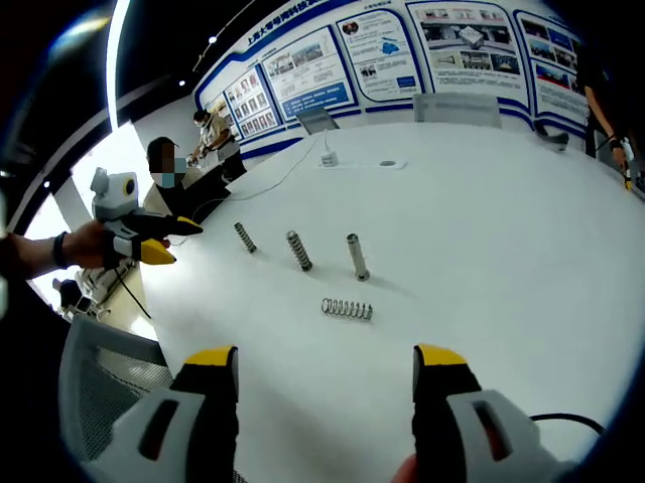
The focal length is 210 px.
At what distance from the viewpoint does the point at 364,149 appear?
61.6 cm

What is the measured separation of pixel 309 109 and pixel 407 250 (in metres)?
2.674

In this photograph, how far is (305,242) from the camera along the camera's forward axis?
1.070 feet

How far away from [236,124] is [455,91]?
3431 millimetres

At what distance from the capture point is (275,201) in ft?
1.611

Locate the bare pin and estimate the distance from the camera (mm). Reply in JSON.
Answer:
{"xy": [357, 256], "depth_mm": 216}

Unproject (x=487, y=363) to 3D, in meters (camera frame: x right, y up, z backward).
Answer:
(0.134, -0.096, -0.120)

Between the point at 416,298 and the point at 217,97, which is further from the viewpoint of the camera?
the point at 217,97

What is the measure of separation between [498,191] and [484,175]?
0.234 ft

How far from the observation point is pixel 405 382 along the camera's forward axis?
0.138 meters

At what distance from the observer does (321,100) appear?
2.064 m

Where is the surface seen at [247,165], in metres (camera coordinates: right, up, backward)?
(-1.544, 1.641, -3.707)

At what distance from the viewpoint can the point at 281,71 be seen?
1963 millimetres

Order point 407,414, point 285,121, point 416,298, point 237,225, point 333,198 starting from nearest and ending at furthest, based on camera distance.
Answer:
1. point 407,414
2. point 416,298
3. point 237,225
4. point 333,198
5. point 285,121

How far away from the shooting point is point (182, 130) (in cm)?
323.3

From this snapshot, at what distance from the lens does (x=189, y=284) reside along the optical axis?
34.1 cm

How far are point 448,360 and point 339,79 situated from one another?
2.540 metres

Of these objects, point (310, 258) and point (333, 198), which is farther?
point (333, 198)
